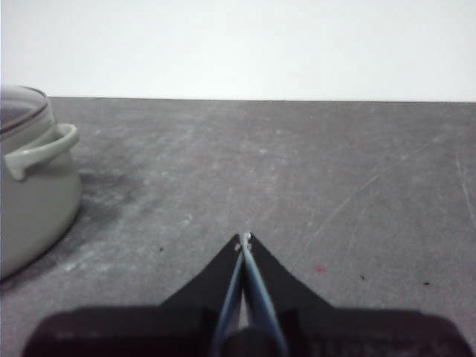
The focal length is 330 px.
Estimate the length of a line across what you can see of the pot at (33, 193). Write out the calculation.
Physical span ≈ 17.1 cm
Edge pixels: (41, 91), (41, 254)
Span in the image = 254 - 91 = 163 px
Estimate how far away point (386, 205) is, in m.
0.390
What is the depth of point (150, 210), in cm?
40.6
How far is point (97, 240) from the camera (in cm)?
36.2
